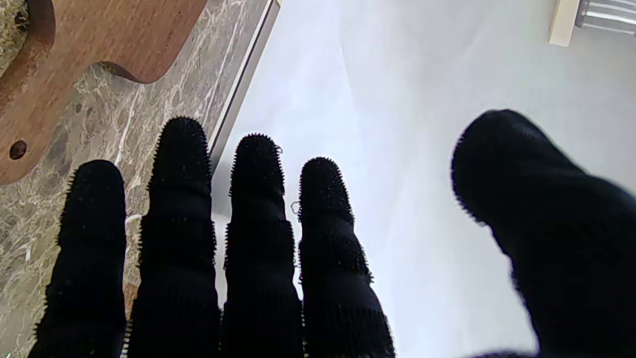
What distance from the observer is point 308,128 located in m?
0.619

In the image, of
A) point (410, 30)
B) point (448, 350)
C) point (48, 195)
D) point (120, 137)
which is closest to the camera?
point (48, 195)

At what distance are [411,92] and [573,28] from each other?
0.824 ft

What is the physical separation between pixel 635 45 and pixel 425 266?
442 millimetres

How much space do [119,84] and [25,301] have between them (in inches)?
6.45

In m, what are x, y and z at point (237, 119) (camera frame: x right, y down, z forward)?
(-0.138, -0.100, 0.619)

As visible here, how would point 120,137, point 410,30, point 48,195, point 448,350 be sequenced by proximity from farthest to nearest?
point 410,30, point 448,350, point 120,137, point 48,195

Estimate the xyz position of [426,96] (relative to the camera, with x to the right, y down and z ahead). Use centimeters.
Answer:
(16.9, -13.2, 61.9)

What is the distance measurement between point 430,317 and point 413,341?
0.135ft

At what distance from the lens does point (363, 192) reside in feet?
1.980

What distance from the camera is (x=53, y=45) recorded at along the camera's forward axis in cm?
16.3

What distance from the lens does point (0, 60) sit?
5.99 inches

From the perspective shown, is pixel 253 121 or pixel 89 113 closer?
pixel 89 113

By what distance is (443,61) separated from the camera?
0.624 meters

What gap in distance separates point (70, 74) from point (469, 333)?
1.907ft

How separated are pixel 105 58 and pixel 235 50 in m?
0.296

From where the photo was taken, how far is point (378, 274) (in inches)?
22.98

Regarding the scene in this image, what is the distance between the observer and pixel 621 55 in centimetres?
59.5

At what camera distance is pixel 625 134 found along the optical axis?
586 millimetres

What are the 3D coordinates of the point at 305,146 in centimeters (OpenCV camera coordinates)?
(-2.3, -5.3, 61.3)

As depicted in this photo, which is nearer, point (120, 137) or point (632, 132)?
point (120, 137)

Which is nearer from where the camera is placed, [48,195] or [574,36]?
[48,195]

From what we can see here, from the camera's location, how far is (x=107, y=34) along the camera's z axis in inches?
7.82
